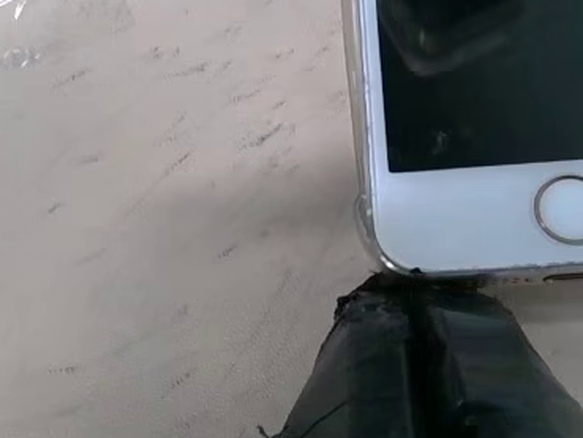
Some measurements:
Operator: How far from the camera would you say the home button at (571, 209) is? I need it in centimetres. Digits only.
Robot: 8.7
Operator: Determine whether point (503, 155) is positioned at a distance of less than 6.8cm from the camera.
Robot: no
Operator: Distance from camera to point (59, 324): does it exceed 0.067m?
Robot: yes
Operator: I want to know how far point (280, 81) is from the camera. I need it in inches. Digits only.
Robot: 4.6
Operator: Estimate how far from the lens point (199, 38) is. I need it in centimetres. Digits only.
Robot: 12.4
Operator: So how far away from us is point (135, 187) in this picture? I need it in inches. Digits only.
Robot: 4.6
